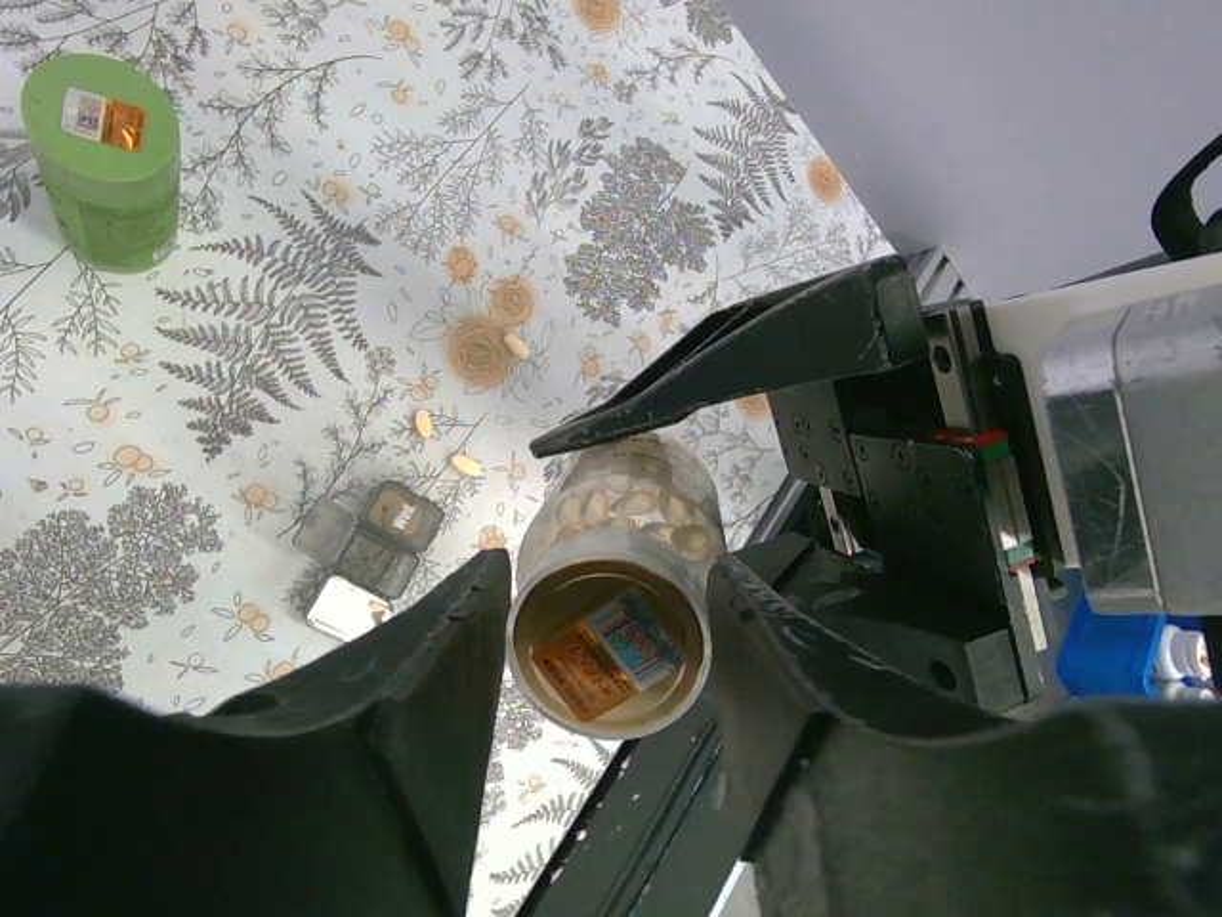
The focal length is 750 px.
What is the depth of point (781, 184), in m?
0.615
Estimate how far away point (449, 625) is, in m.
0.103
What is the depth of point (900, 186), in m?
0.687
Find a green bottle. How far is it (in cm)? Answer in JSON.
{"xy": [100, 119], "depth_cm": 27.6}
